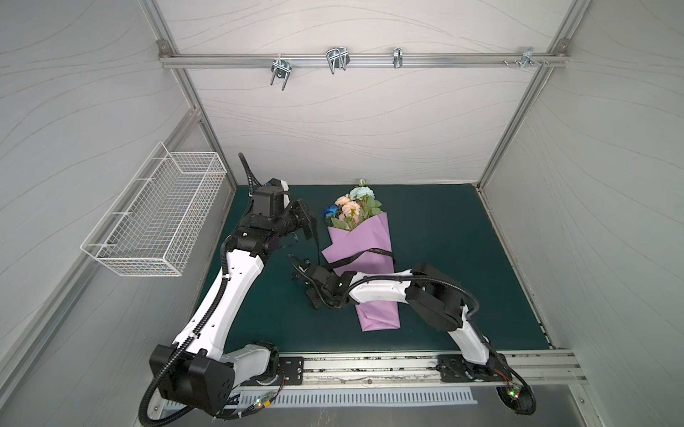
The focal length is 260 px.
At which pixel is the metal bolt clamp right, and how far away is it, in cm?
(527, 56), 78.3 cm
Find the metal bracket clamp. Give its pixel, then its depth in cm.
(398, 60), 79.8 cm
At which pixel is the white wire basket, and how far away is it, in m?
(170, 211), 0.727 m
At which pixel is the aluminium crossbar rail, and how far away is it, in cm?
(169, 61), 78.9 cm
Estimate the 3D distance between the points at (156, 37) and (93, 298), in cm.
73.0
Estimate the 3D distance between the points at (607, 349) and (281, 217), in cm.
90.9
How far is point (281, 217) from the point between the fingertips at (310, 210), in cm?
15.9
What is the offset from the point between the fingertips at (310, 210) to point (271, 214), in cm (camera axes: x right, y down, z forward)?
-5.3, 0.6, -20.7
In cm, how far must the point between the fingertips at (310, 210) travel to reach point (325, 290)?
23.1
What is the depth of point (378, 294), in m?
0.591
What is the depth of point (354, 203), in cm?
110.2
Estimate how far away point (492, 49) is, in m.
0.826
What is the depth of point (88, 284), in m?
0.532
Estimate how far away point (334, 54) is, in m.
0.781
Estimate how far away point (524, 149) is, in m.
0.994
